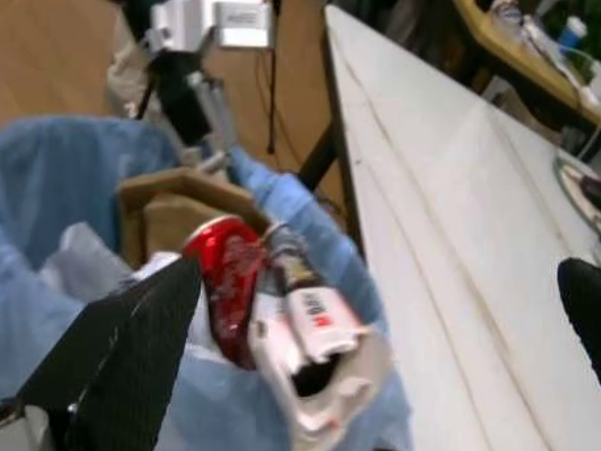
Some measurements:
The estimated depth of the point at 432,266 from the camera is 51.2 cm.
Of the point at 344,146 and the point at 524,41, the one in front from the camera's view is the point at 344,146.
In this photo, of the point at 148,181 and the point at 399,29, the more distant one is the point at 399,29.
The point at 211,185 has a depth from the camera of 30.6 cm.
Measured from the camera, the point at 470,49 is 143.7 cm away.
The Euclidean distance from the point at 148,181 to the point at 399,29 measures 225.8 cm.
